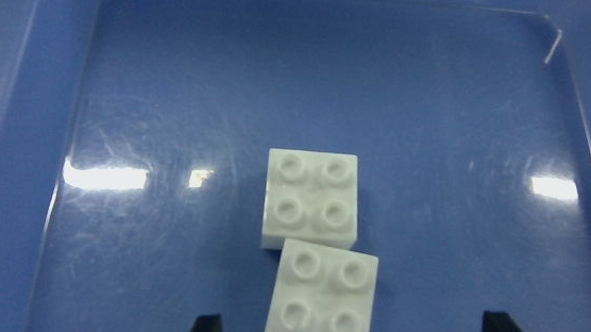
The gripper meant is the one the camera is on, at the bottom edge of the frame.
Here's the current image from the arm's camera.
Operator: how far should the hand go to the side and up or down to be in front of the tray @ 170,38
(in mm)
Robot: Left by 74 millimeters and up by 101 millimeters.
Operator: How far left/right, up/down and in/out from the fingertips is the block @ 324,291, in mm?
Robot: Left by 8 millimeters, up by 13 millimeters and forward by 1 millimeter.
